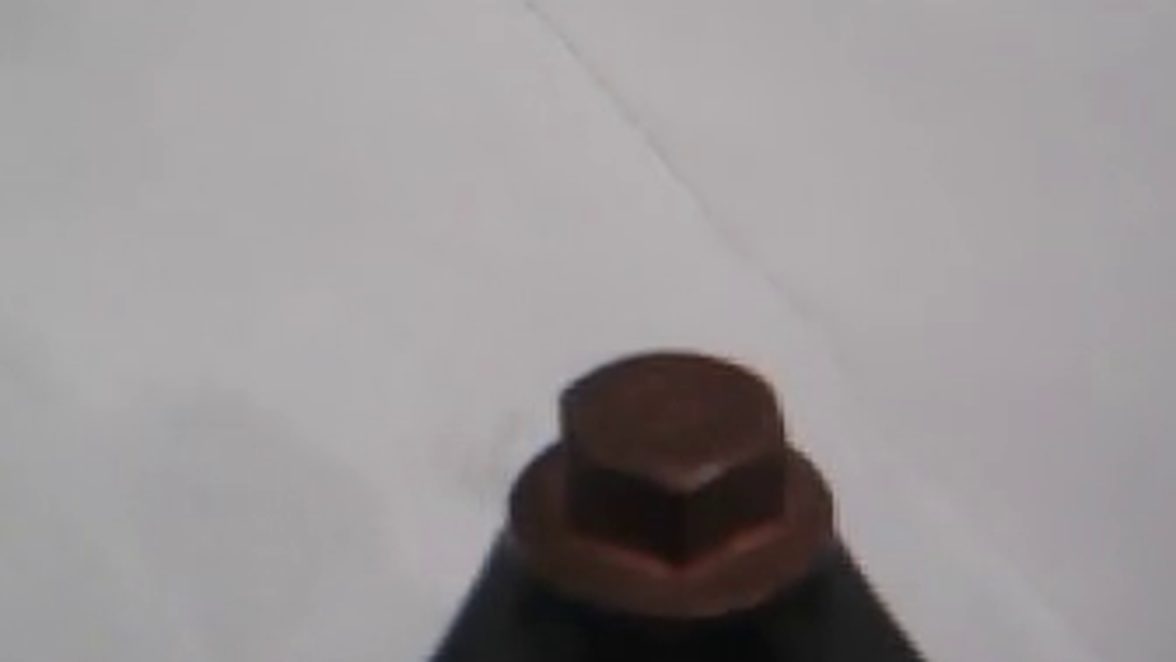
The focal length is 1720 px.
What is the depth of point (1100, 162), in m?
0.64
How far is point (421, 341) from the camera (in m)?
0.56
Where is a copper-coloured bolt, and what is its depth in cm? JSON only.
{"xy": [670, 502], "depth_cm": 10.0}
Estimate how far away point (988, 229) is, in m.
0.67
